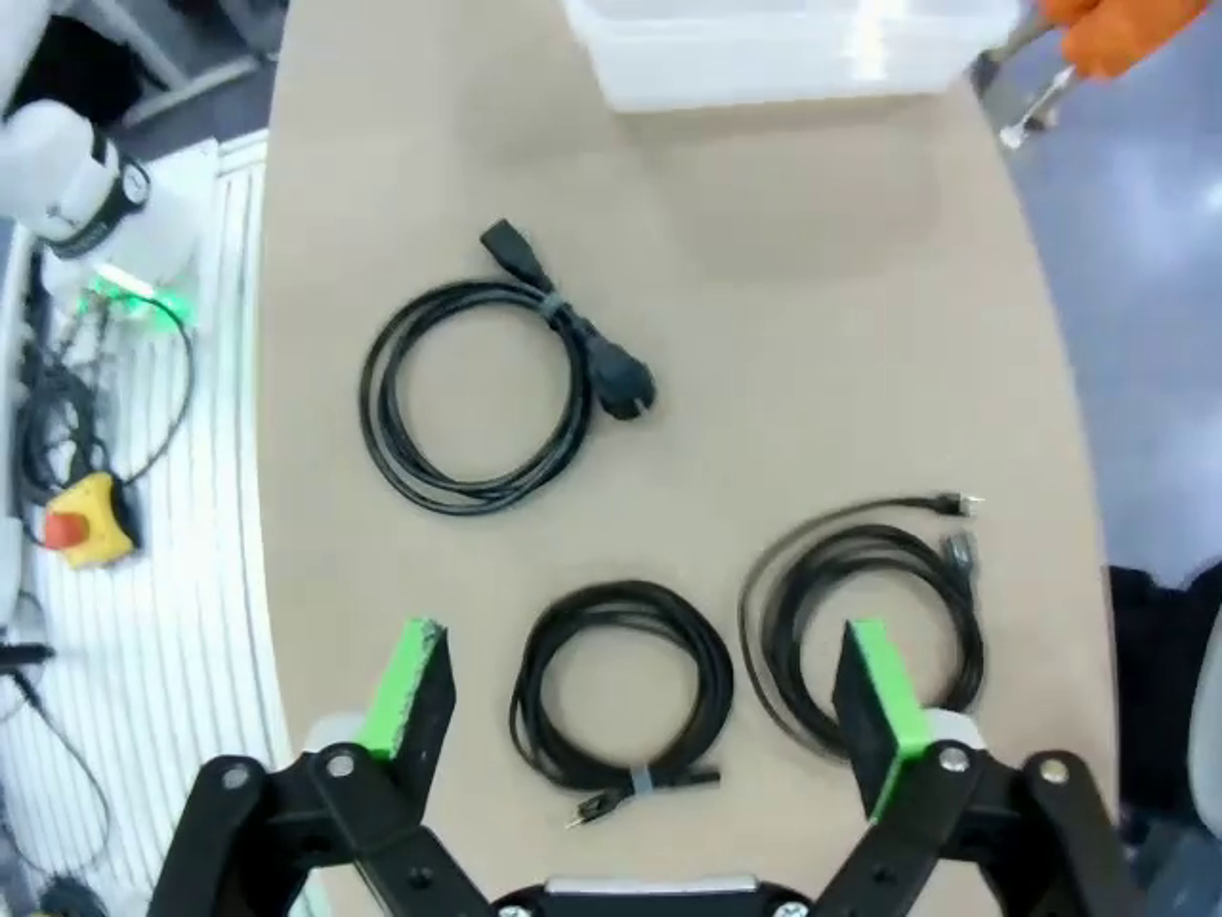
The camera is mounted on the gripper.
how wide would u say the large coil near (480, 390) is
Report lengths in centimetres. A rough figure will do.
16
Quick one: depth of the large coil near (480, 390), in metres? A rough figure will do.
0.45
